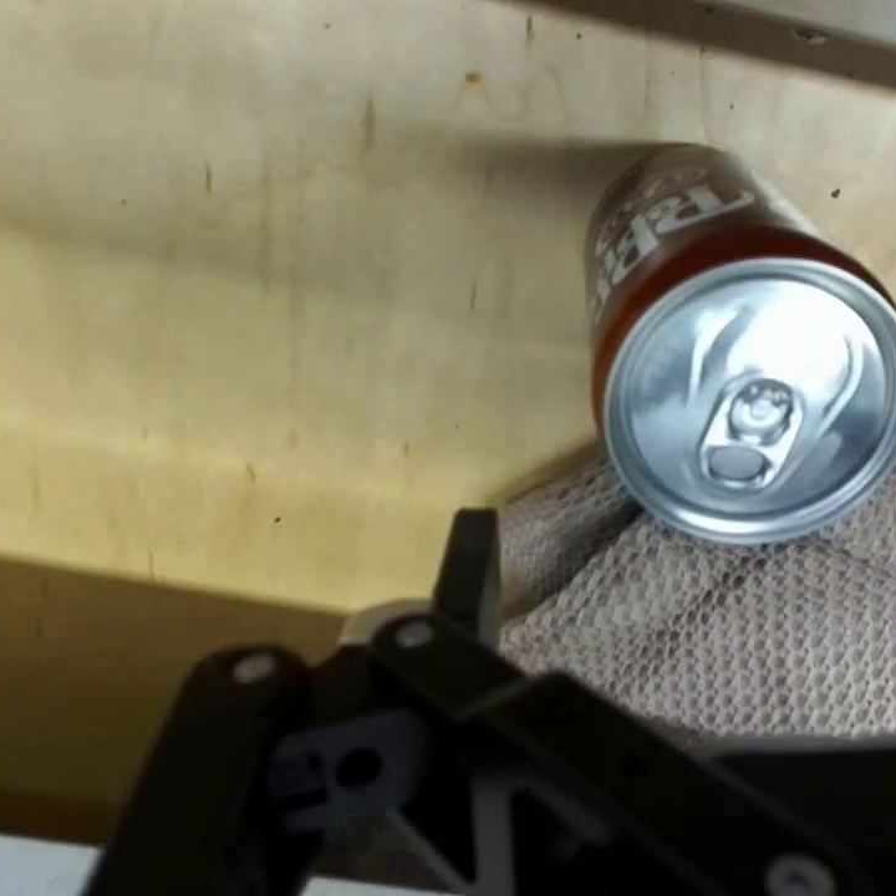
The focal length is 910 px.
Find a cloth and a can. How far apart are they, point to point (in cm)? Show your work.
Cloth: at (821, 632), depth ≈ 24.2 cm
Can: at (756, 359), depth ≈ 14.6 cm
Gap across the image ≈ 7.3 cm
Depth gap = 24.2 - 14.6 = 9.6 cm
Total distance = √(gap across the image² + depth gap²) = √(7.3² + 9.6²) = 12.1 cm
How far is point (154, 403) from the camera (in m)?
0.265
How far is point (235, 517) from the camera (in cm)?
28.1
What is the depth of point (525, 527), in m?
0.266
